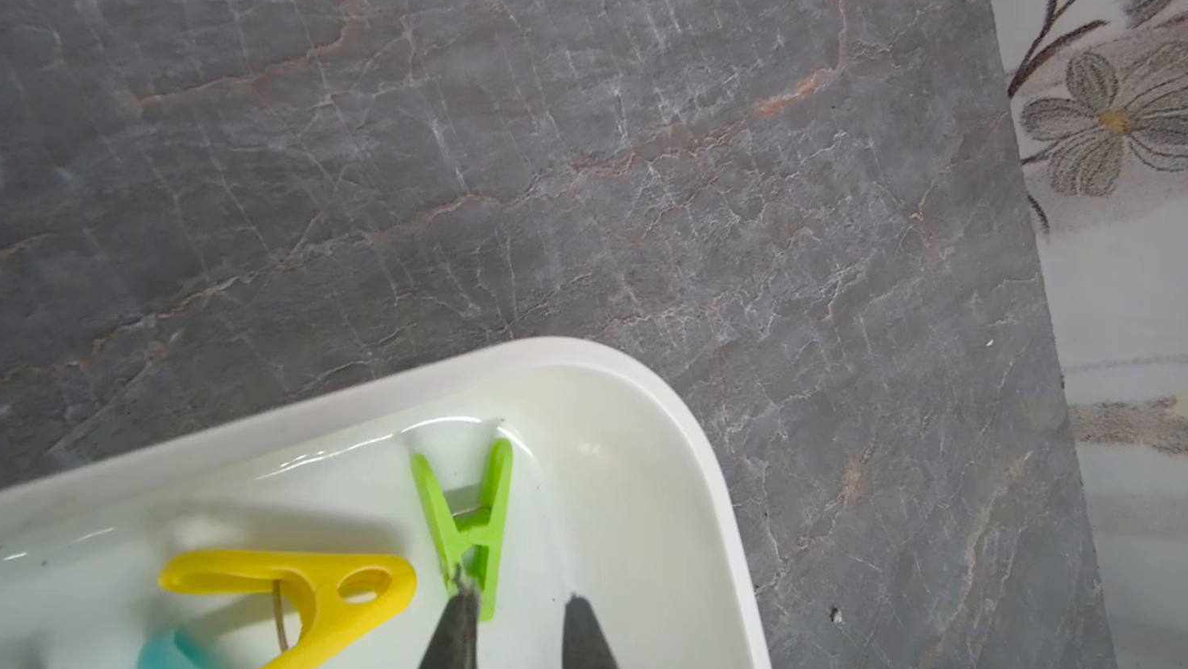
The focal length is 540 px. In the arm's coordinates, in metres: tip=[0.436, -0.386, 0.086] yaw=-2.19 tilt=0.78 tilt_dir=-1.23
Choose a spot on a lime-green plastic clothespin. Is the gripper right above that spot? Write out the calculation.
Lime-green plastic clothespin: at (465, 521)
Spot straight below the gripper: (403, 537)
Offset right in the picture ≈ 0.017 m
Offset up in the picture ≈ 0.004 m
Picture right, in the arm's axes = (cos(yaw), sin(yaw)) = (cos(-2.19), sin(-2.19)) = (-0.580, -0.814)
Picture up, in the arm's axes = (-sin(yaw), cos(yaw)) = (0.814, -0.580)
Move = offset right * picture right + offset up * picture up = 0.017 * (-0.580, -0.814) + 0.004 * (0.814, -0.580) = (-0.007, -0.016) m
Target = tip + move = (0.436, -0.386) + (-0.007, -0.016) = (0.429, -0.402) m
Distance to move = sqrt((-0.007)^2 + (-0.016)^2) = 0.017 m
Lined up (within 0.02 m)? 0.017 < 0.02, so yes
